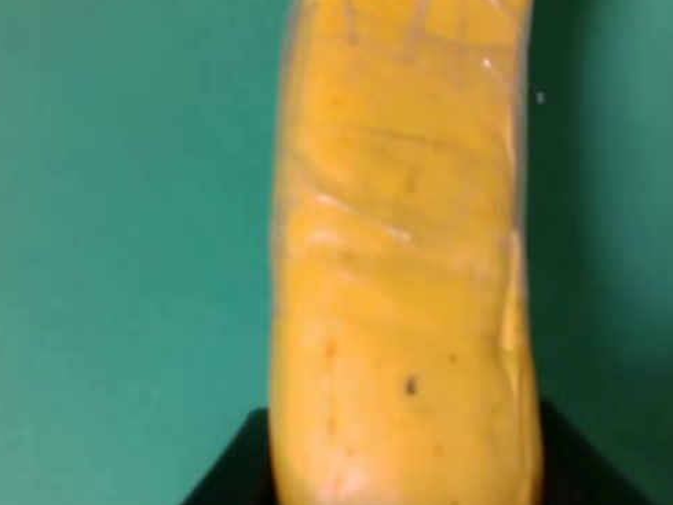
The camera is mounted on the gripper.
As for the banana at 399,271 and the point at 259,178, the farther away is the point at 259,178.
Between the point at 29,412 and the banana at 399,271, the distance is 125 millimeters.
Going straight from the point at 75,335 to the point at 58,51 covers 63 millimeters.
